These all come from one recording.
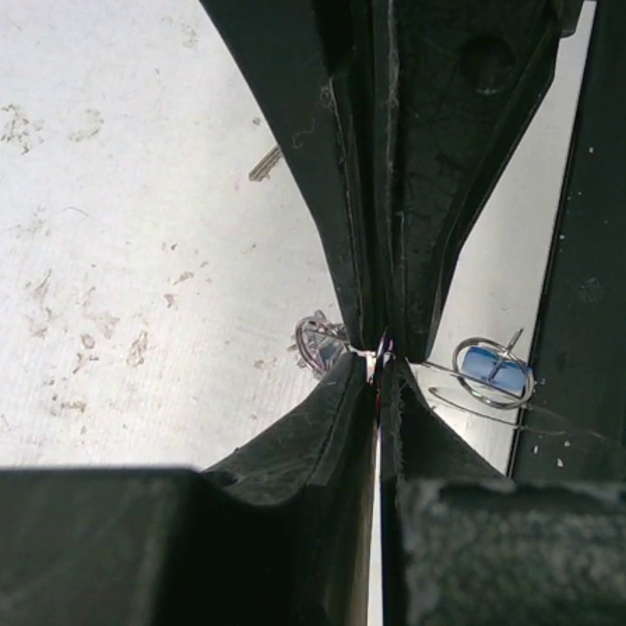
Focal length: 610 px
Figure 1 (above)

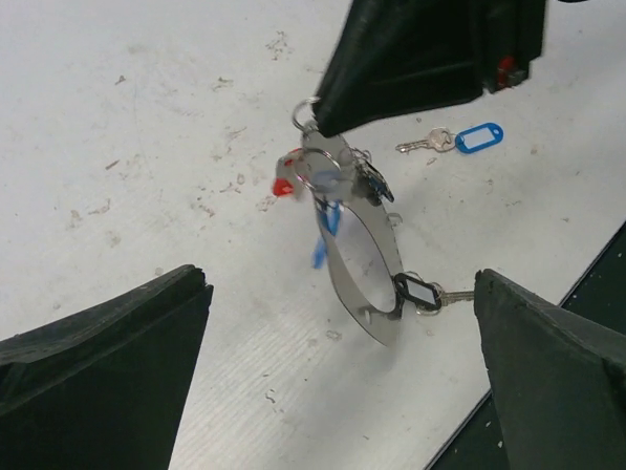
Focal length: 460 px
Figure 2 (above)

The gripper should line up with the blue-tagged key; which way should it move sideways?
Right
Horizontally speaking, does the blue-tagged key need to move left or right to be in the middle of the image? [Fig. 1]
Left
